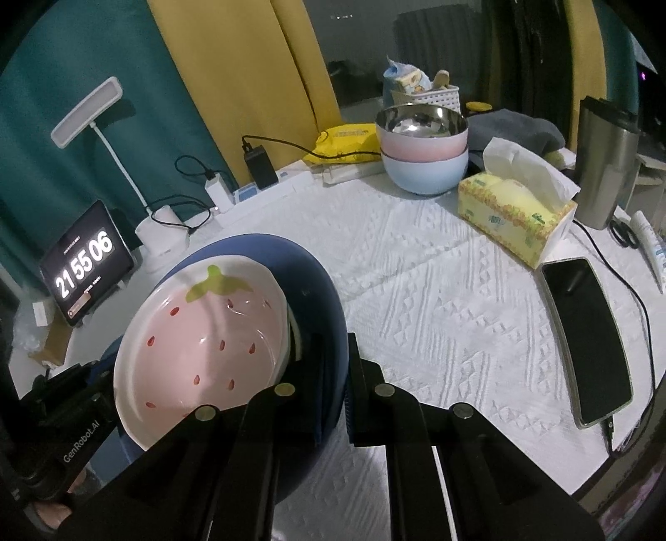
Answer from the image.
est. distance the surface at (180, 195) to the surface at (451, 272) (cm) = 49
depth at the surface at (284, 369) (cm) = 10
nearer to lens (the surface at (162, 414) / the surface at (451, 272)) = surface at (162, 414)
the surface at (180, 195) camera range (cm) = 44
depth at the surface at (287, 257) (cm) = 14
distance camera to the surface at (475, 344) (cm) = 18
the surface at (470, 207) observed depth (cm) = 25
